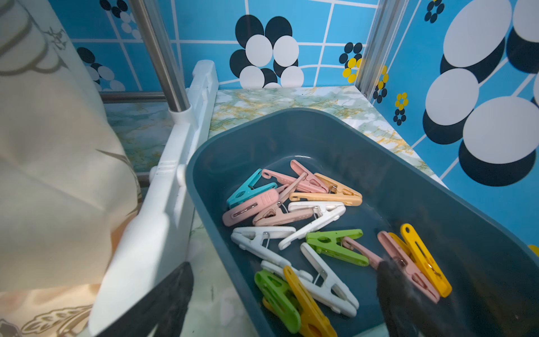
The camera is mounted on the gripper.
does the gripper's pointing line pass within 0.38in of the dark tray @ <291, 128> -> no
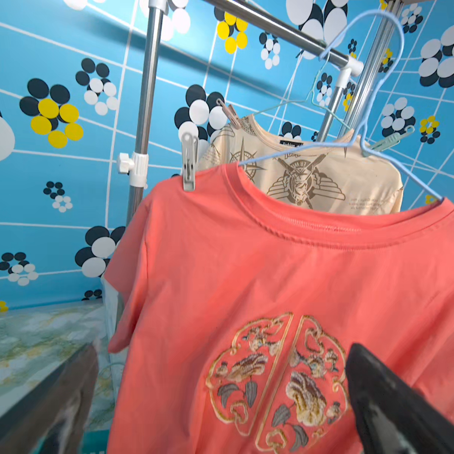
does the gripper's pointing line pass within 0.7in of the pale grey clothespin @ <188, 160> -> no
